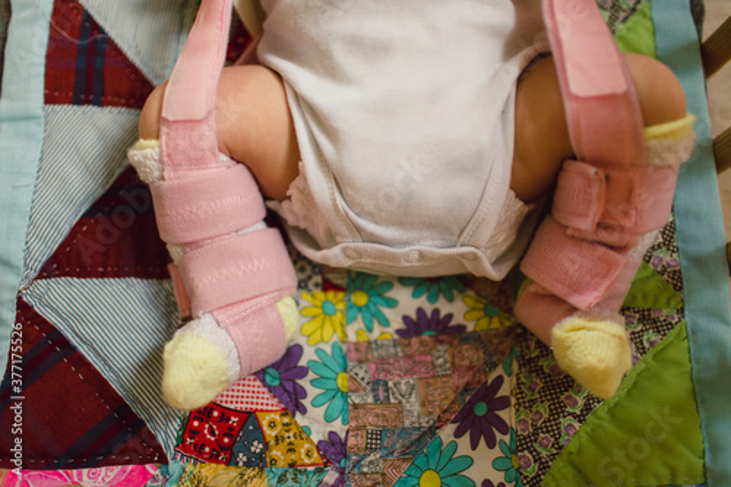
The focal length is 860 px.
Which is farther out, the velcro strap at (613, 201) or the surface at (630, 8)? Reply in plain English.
The surface at (630, 8) is more distant.
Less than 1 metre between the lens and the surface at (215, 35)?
yes
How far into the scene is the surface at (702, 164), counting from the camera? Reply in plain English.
Roughly 0.545 metres.
